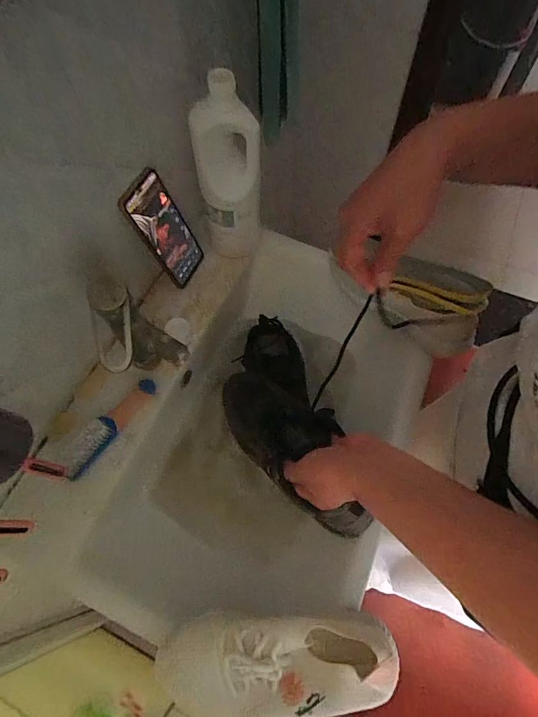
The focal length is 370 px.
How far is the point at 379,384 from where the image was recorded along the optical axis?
574 mm

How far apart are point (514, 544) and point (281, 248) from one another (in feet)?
1.733

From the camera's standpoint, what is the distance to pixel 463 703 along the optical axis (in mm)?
1136

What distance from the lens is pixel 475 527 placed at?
265 millimetres

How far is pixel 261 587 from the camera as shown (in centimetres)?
49.4

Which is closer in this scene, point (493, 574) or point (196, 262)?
point (493, 574)

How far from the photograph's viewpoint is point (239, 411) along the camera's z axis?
514 mm

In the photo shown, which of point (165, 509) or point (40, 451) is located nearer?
point (40, 451)

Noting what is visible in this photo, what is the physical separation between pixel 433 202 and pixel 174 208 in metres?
0.390

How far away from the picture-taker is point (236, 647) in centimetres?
38.0

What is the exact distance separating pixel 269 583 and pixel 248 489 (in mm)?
135

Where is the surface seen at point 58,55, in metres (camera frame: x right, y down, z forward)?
(-0.200, -0.288, 0.352)

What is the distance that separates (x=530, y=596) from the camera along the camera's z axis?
8.97 inches

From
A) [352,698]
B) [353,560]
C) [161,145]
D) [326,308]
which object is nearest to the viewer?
[352,698]

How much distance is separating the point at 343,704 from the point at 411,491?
24.4 centimetres

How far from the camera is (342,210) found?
1.059ft

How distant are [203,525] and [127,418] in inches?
7.83

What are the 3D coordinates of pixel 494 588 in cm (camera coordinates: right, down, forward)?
(14.6, 14.9, 24.0)

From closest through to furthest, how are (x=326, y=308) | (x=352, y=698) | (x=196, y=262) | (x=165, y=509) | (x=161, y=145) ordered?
(x=352, y=698) → (x=161, y=145) → (x=165, y=509) → (x=196, y=262) → (x=326, y=308)

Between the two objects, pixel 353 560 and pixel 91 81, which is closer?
pixel 91 81

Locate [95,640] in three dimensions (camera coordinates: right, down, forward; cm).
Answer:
(-35.4, 57.5, 75.3)

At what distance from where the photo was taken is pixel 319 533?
528 millimetres

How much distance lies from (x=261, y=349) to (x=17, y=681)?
27.62 inches
